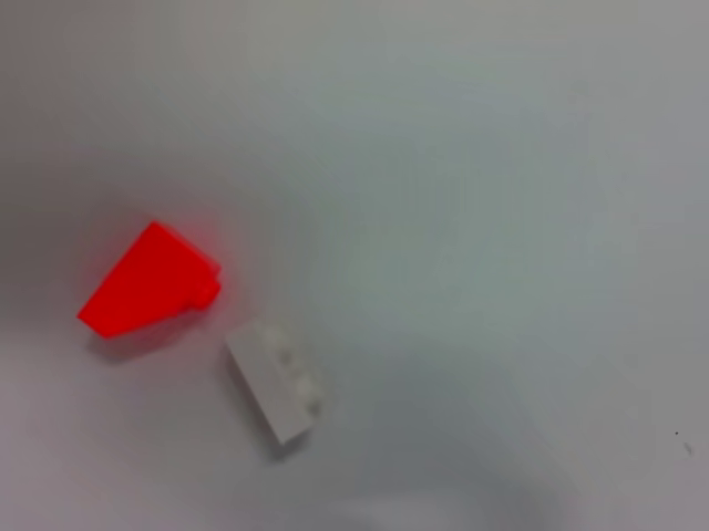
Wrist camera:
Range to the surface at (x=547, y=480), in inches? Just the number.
7.3
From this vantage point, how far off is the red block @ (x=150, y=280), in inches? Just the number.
6.8
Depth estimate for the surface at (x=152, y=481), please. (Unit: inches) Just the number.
7.4
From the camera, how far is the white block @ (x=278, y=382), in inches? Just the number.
6.8
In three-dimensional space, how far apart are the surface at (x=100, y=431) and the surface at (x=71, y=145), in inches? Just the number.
3.1
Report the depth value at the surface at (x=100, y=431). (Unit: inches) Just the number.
7.4
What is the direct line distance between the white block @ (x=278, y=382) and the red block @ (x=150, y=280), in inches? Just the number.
1.7
